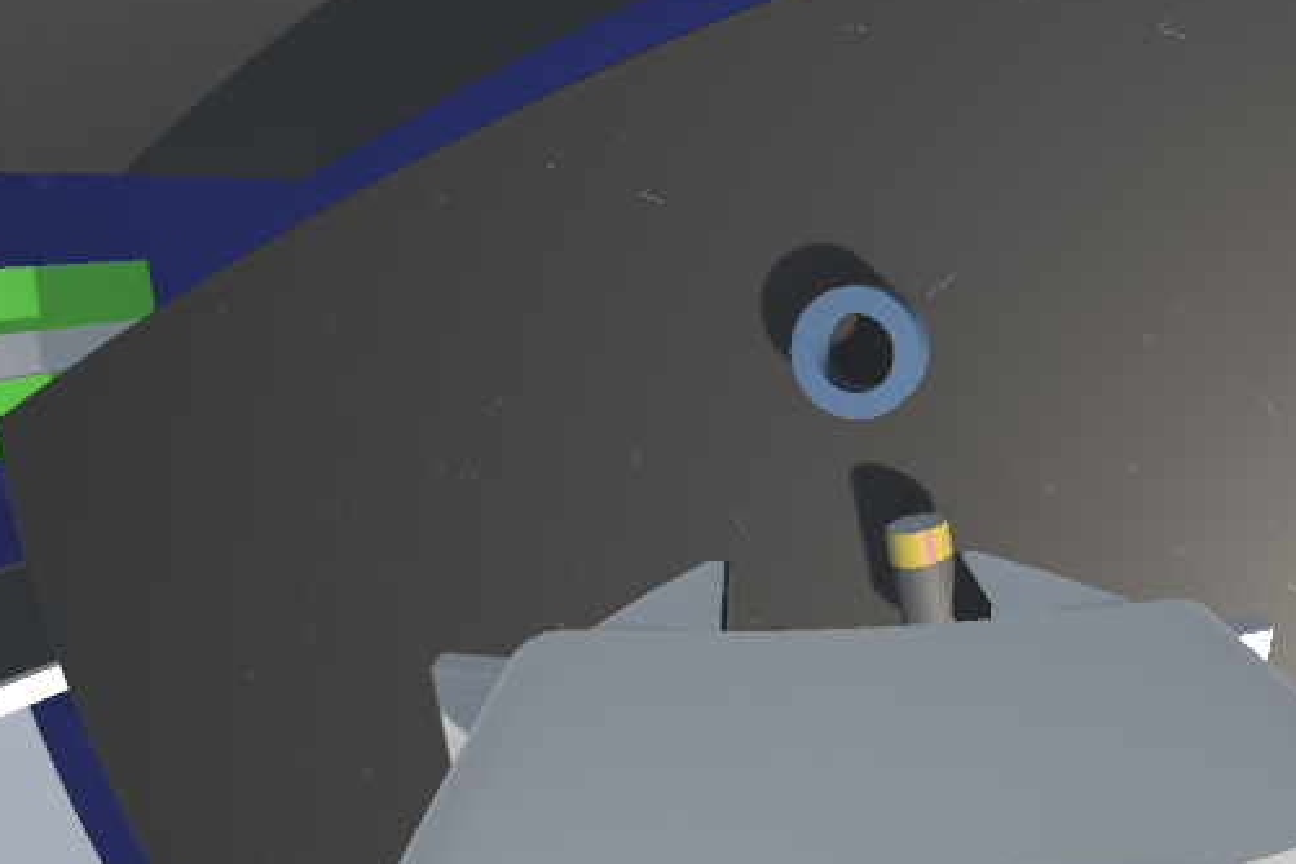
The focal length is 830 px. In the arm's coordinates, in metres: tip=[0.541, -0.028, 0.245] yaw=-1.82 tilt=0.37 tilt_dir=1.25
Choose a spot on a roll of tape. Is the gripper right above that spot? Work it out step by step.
Roll of tape: at (823, 368)
Spot straight below the gripper: (961, 411)
Offset right in the picture ≈ -0.054 m
Offset up in the picture ≈ 0.019 m
Picture right, in the arm's axes = (cos(yaw), sin(yaw)) = (cos(-1.82), sin(-1.82)) = (-0.247, -0.969)
Picture up, in the arm's axes = (-sin(yaw), cos(yaw)) = (0.969, -0.247)
Move = offset right × picture right + offset up × picture up = -0.054 × (-0.247, -0.969) + 0.019 × (0.969, -0.247) = (0.032, 0.048) m
Target = tip + move = (0.541, -0.028) + (0.032, 0.048) = (0.573, 0.020) m
Distance to move = √(0.032² + 0.048²) = 0.058 m
Lined up (within 0.02 m)? 0.058 ≥ 0.02, so no
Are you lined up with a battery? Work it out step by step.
Battery: at (922, 567)
Spot straight below the gripper: (961, 411)
Offset right in the picture ≈ -0.011 m
Offset up in the picture ≈ -0.058 m
Picture right, in the arm's axes = (cos(yaw), sin(yaw)) = (cos(-1.82), sin(-1.82)) = (-0.247, -0.969)
Picture up, in the arm's axes = (-sin(yaw), cos(yaw)) = (0.969, -0.247)
Move = offset right × picture right + offset up × picture up = -0.011 × (-0.247, -0.969) + (-0.058) × (0.969, -0.247) = (-0.053, 0.025) m
Target = tip + move = (0.541, -0.028) + (-0.053, 0.025) = (0.488, -0.003) m
Distance to move = √((-0.053)² + 0.025²) = 0.059 m
Lined up (within 0.02 m)? 0.059 ≥ 0.02, so no
